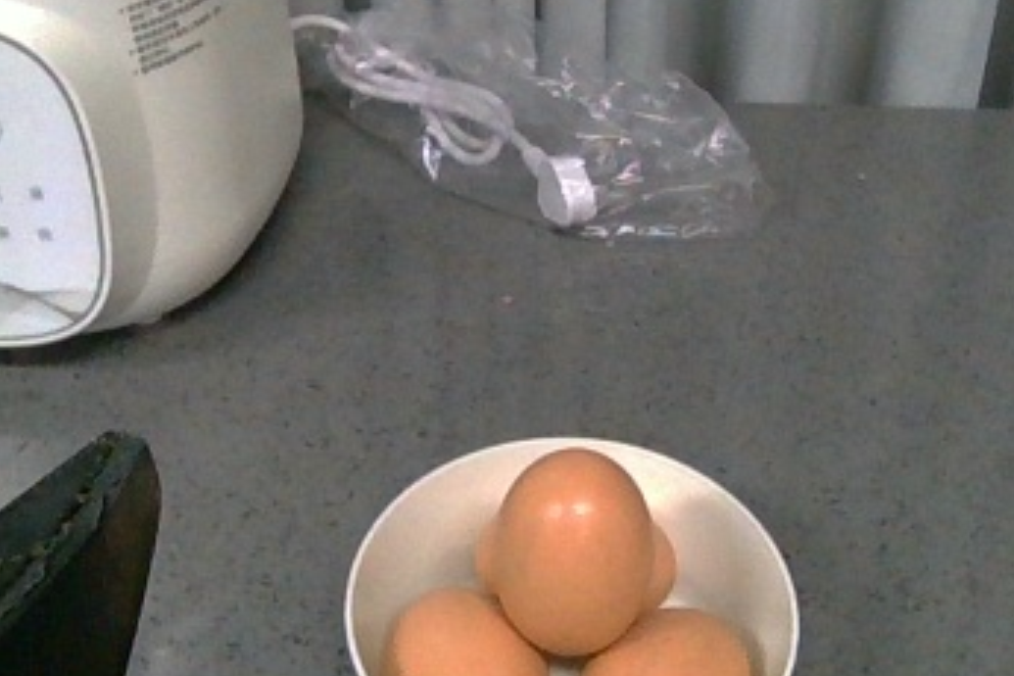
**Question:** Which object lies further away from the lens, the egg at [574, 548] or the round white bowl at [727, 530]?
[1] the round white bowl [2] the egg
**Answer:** [1]

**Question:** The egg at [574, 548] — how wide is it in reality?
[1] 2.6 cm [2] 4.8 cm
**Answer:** [2]

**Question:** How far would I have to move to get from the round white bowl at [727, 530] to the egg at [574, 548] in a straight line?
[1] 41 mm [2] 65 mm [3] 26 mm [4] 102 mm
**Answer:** [2]

